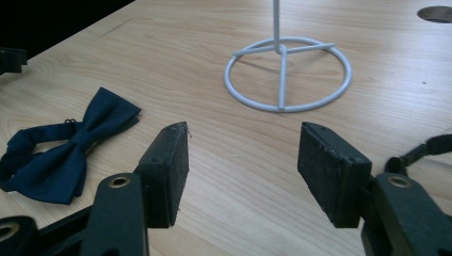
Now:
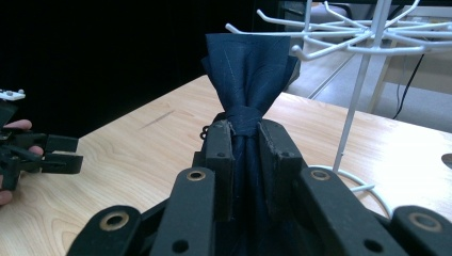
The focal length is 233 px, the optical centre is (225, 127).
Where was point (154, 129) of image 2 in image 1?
[110, 37]
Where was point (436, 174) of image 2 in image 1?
[407, 27]
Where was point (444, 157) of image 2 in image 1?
[420, 12]
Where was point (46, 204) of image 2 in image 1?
[2, 110]
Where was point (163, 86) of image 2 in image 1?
hidden
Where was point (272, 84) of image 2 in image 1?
moved
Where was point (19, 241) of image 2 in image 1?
out of view
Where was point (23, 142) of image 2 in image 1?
out of view
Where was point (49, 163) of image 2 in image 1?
out of view
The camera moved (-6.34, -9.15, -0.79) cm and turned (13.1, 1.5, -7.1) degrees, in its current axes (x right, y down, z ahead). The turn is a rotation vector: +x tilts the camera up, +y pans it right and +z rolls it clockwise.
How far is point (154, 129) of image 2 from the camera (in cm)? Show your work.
Match in image 1: (110, 37)
Lens distortion: small
Corrected for the turn = (110, 37) rotated by (-13.1, -1.5, 7.1) degrees = (118, 80)
Shift in y = 80 - 129 = -49 px
Pixels from centre = 80 - 127 = -47 px
Depth = (focal length × move down - pixels from centre × move ahead) / shift = (233 × (-9.15) - (-47) × (-0.79)) / (-49) = (-2131.95 - 37.13) / (-49) = -2169.08 / (-49) = 44.3 cm
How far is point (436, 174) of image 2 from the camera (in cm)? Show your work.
Match in image 1: (407, 27)
Lens distortion: small
Corrected for the turn = (407, 27) rotated by (-13.1, -1.5, 7.1) degrees = (395, 107)
Shift in y = 107 - 174 = -67 px
Pixels from centre = 107 - 127 = -20 px
Depth = (focal length × move down - pixels from centre × move ahead) / shift = (233 × (-9.15) - (-20) × (-0.79)) / (-67) = (-2131.95 - 15.8) / (-67) = -2147.75 / (-67) = 32.1 cm
